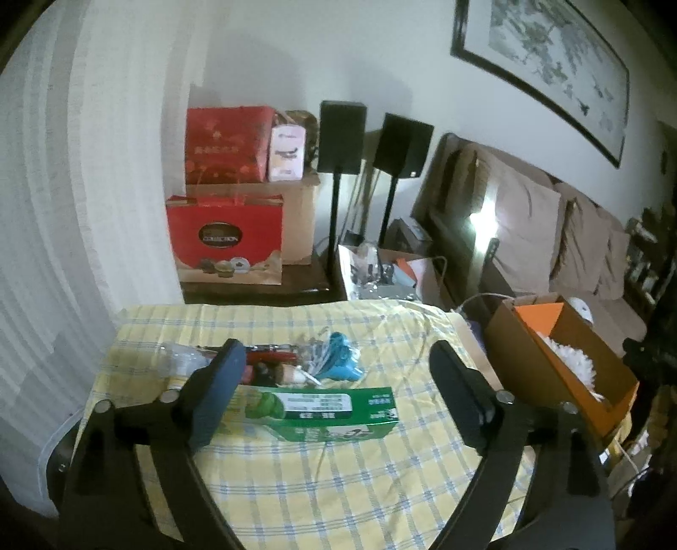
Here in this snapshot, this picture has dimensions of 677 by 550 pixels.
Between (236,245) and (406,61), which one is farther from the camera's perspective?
(406,61)

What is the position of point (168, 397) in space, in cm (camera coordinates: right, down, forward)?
(-5.5, 4.1, 6.5)

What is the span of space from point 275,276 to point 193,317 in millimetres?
362

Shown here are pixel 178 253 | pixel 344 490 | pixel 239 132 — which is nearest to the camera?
pixel 344 490

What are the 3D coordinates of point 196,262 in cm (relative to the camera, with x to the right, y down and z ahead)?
(-37.2, -2.8, 62.6)

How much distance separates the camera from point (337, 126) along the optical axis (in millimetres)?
657

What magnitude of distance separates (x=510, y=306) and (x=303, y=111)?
827 millimetres

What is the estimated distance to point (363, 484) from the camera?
0.198 meters

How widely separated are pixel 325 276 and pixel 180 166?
20.65 inches

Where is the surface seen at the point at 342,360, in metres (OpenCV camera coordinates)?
(0.007, 0.098, 0.281)

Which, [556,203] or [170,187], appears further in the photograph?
[556,203]

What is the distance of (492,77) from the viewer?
0.771m

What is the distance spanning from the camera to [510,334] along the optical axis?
366mm

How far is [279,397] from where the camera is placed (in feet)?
0.723

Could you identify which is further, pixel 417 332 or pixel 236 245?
pixel 236 245

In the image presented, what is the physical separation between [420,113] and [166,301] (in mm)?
1108

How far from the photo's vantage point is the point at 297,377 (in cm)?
27.8

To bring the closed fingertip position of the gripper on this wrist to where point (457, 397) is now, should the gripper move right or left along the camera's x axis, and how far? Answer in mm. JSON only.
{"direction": "right", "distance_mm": 44}

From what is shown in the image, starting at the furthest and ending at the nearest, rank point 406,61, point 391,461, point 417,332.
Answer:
1. point 406,61
2. point 417,332
3. point 391,461

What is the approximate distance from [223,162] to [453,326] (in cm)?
63.1

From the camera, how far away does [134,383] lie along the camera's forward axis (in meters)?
0.235

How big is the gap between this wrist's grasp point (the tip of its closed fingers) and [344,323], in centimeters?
26.3

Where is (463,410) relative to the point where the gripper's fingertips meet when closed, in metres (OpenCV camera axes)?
(0.044, 0.012, -0.058)

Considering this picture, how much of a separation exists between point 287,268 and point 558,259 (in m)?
1.308

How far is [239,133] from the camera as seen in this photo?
0.544 metres

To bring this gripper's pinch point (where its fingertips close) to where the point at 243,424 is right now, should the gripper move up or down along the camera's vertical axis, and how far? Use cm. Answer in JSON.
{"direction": "down", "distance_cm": 10.2}

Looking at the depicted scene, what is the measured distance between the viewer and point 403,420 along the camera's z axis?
26.6 cm
